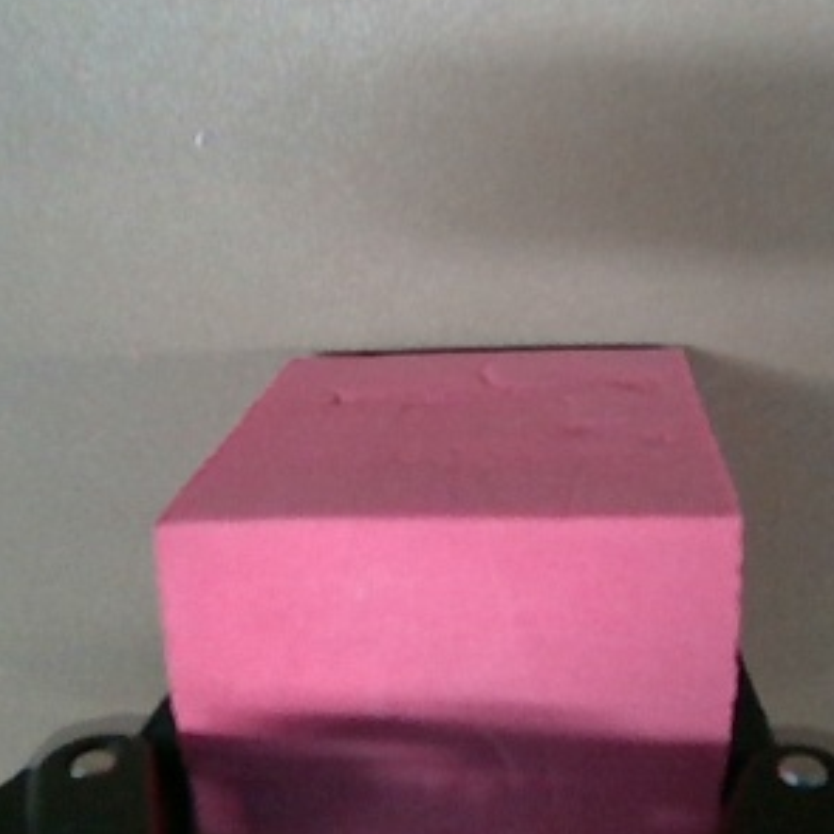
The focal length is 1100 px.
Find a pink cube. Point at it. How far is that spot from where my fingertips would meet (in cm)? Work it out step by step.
Where the fingertips would meet: pixel (477, 697), depth ≈ 16.4 cm
Pink cube: pixel (453, 566), depth ≈ 11.2 cm
Forward = object depth - fingertip depth = 11.2 - 16.4 = -5.2 cm
Right of the fingertips ≈ 0.1 cm
Down from the fingertips ≈ -3.3 cm
Distance = √(forward² + right² + down²) = √((-5.2)² + 0.1² + (-3.3)²) = 6.2 cm
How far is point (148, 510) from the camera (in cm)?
18.3
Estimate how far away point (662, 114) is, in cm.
16.5
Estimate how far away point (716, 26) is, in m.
0.16
